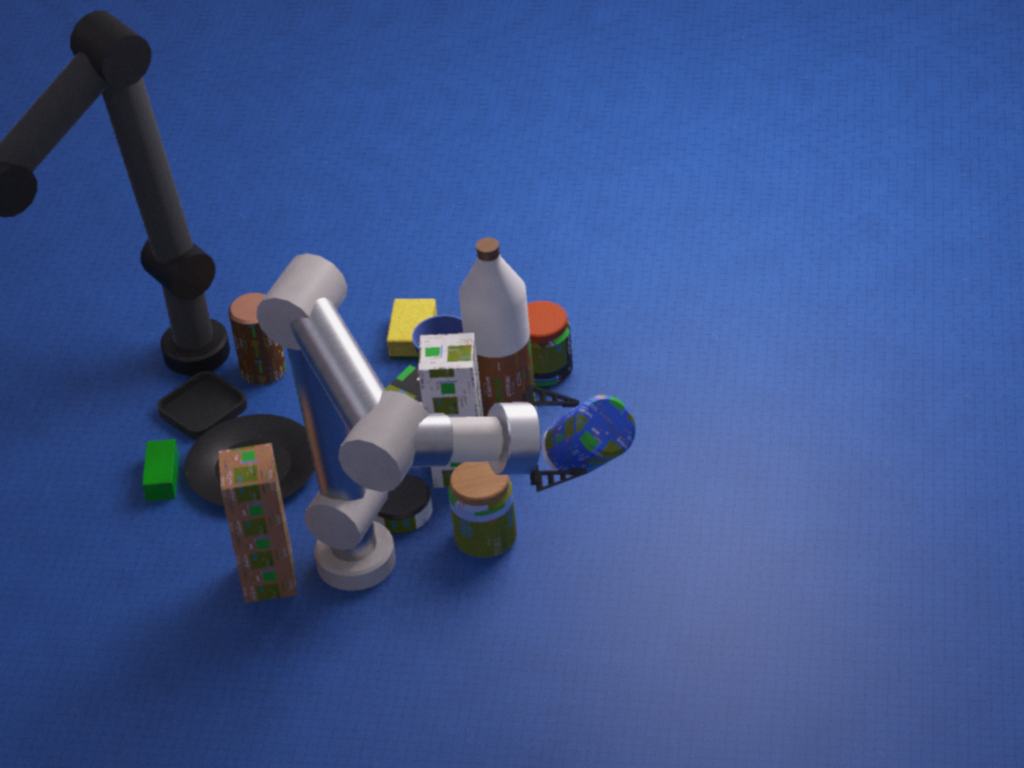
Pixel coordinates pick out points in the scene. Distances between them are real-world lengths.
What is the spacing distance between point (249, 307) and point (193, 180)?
50.0 centimetres

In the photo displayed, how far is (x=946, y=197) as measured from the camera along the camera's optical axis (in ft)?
11.89

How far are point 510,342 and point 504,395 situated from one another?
9.1 centimetres

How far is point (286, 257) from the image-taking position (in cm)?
363.4

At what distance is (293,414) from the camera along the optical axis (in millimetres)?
3373

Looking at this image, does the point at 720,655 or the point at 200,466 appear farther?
the point at 200,466

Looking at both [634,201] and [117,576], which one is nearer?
[117,576]

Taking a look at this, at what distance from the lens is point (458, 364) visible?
3.10 meters

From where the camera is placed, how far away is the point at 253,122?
389.7cm

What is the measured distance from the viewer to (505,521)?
3.11 metres

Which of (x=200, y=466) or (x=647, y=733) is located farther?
(x=200, y=466)

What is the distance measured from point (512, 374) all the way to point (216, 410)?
1.472ft

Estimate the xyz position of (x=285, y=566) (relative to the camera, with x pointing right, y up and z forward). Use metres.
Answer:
(-0.288, -0.232, 3.078)

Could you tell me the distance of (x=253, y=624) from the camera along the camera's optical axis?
308.4 centimetres

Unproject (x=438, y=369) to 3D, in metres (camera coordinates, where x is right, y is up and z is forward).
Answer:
(-0.094, 0.019, 3.100)

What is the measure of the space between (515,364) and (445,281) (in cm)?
38.6

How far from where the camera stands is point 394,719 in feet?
9.68

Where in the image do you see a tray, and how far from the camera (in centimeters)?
(201, 404), 339.8 centimeters
